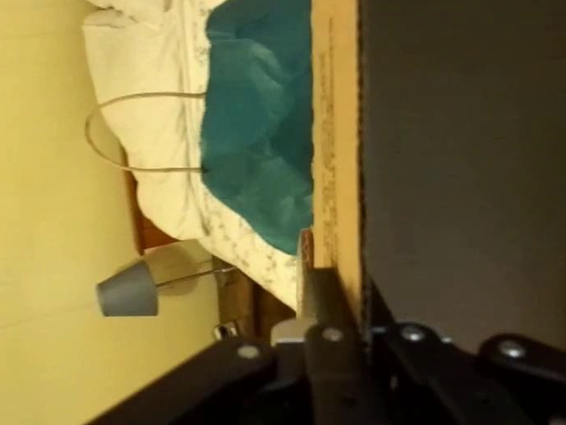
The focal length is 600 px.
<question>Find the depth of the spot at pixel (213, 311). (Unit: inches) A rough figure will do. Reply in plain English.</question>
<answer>Looking through the camera, the spot at pixel (213, 311) is about 95 in away.</answer>
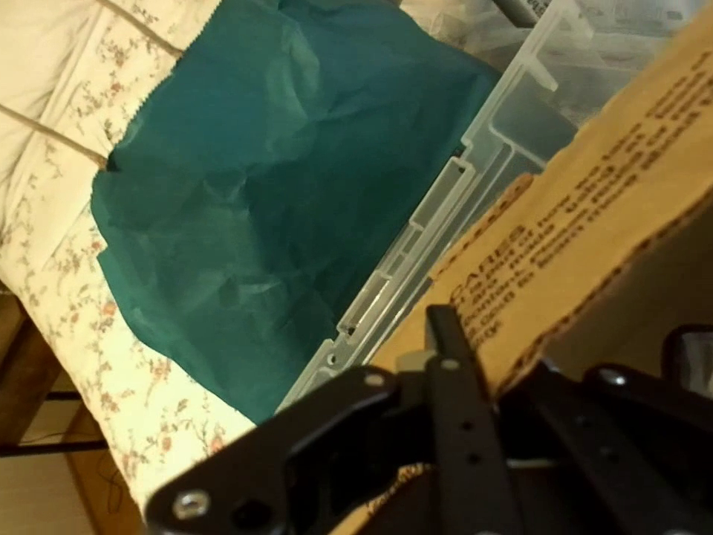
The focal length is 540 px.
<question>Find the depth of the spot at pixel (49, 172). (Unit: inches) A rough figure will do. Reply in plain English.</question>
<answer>Looking through the camera, the spot at pixel (49, 172) is about 47 in away.</answer>
